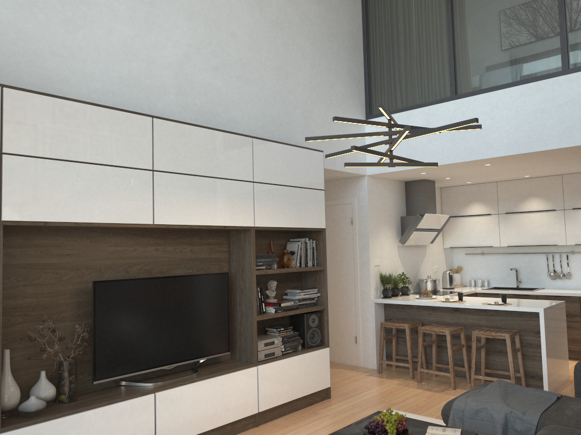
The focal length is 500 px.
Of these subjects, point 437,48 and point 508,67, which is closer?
point 508,67

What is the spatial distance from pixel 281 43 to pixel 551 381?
4.38m

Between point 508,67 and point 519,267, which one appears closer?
point 508,67

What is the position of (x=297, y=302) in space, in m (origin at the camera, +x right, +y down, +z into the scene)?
(0.06, 0.82, 4.86)

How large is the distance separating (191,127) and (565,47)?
369cm

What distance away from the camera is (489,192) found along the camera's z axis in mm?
7364

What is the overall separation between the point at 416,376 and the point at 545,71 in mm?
3543

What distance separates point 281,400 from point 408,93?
3.79m

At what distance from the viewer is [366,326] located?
20.6 feet

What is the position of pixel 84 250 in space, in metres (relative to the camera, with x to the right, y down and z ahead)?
(-1.45, 0.23, 3.55)

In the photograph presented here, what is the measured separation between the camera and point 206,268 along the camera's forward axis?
434cm

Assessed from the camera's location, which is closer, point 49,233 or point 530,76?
point 49,233

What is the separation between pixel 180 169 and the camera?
3.80m

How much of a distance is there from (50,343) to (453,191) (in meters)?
6.14

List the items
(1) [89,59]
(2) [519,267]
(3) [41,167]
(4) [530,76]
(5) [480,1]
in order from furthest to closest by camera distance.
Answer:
(2) [519,267], (5) [480,1], (4) [530,76], (1) [89,59], (3) [41,167]

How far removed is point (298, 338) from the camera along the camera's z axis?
15.6 ft

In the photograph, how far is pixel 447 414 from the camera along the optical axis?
348 centimetres

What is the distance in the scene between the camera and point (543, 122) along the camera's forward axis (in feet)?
16.3

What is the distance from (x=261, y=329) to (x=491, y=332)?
94.1 inches

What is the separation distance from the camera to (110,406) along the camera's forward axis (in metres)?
3.27

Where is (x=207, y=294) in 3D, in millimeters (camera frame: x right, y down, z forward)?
(-684, 637, 4167)

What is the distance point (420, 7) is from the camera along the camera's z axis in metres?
5.96

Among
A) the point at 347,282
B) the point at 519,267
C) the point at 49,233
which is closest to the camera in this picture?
the point at 49,233
